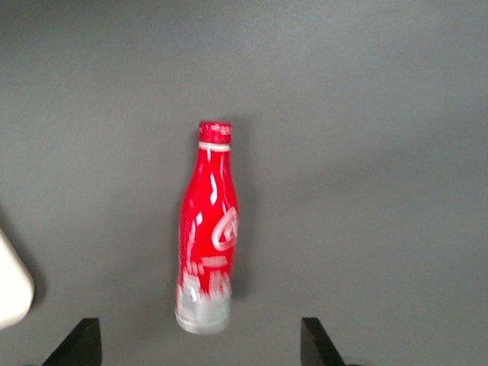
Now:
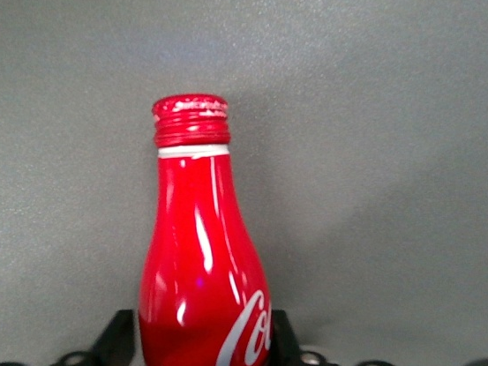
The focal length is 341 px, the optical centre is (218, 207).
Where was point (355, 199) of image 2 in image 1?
[288, 173]
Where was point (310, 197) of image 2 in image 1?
[266, 169]
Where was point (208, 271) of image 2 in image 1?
[214, 200]
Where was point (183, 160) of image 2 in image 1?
[209, 151]
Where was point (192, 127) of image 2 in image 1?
[216, 137]
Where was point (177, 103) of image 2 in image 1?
[211, 125]
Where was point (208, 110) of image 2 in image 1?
[224, 131]
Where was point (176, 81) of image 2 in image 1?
[206, 103]
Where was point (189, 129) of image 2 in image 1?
[214, 138]
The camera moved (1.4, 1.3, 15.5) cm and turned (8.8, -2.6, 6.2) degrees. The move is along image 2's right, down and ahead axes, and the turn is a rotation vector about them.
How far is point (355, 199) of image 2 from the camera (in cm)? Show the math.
Same point in image 1: (288, 173)
Lens distortion: small
Corrected for the turn = (288, 173) rotated by (-8.8, 2.6, -6.2) degrees = (303, 217)
Parallax in x = 303 - 355 = -52 px
Pixels from centre = 303 - 218 = 85 px
Depth = (focal length * move right - pixels from centre * move ahead) / parallax = (341 * 1.4 - 85 * 15.5) / (-52) = (477.4 - 1317.5) / (-52) = -840.1 / (-52) = 16.2 cm
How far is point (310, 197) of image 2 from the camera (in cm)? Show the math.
Same point in image 1: (266, 169)
Lens distortion: small
Corrected for the turn = (266, 169) rotated by (-8.8, 2.6, -6.2) degrees = (280, 216)
Parallax in x = 280 - 310 = -30 px
Pixels from centre = 280 - 218 = 62 px
Depth = (focal length * move right - pixels from centre * move ahead) / parallax = (341 * 1.4 - 62 * 15.5) / (-30) = (477.4 - 961) / (-30) = -483.6 / (-30) = 16.1 cm
